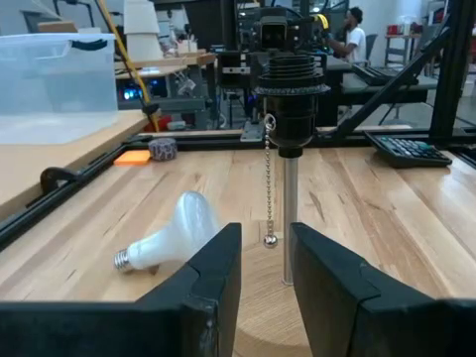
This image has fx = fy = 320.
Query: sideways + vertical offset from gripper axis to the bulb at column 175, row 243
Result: 8.1 centimetres left, 12.5 centimetres down
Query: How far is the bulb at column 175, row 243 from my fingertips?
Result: 25.3 centimetres
